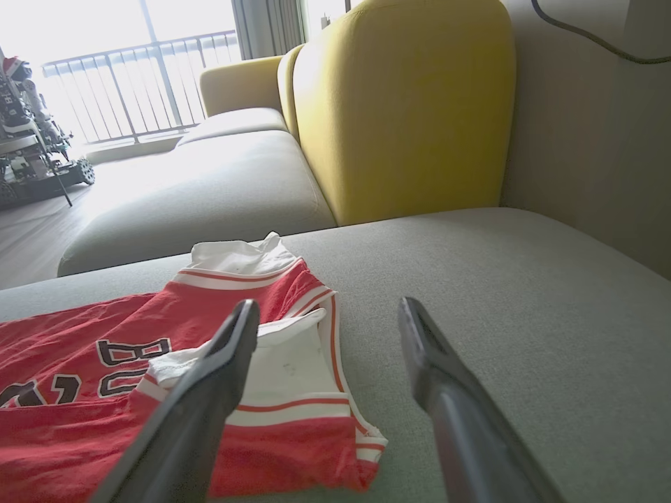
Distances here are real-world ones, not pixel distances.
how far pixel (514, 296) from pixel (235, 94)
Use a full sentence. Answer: The straight-line distance between pixel (514, 296) and pixel (235, 94) is 257.3 centimetres.
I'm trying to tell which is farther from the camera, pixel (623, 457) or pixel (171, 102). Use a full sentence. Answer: Comparing pixel (171, 102) and pixel (623, 457), the more distant object is pixel (171, 102).
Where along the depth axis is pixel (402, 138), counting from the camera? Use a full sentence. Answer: Pixel (402, 138) sits 57.5 centimetres from the camera.
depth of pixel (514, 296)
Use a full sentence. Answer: Judging by eye, pixel (514, 296) is 32.9 centimetres from the camera.
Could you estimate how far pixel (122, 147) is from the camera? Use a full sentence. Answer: The camera sees pixel (122, 147) at a depth of 324.1 centimetres.
